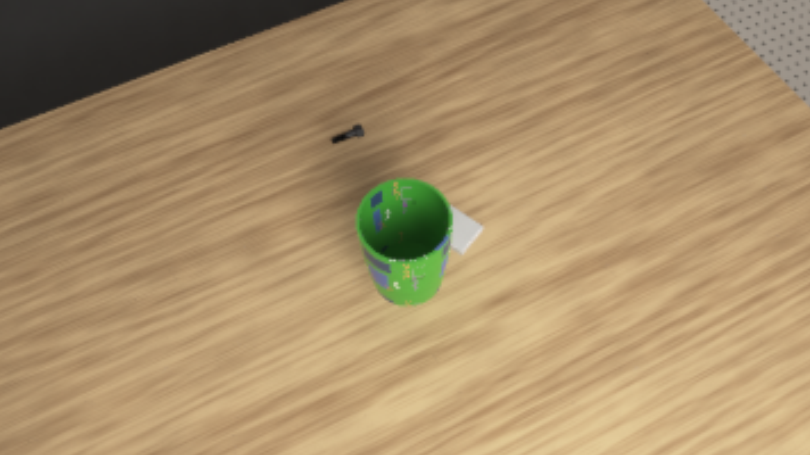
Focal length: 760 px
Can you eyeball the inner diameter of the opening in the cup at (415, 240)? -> 7.1 centimetres
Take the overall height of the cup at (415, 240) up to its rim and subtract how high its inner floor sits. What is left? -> 9.5 centimetres
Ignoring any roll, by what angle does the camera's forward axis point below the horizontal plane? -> 62°
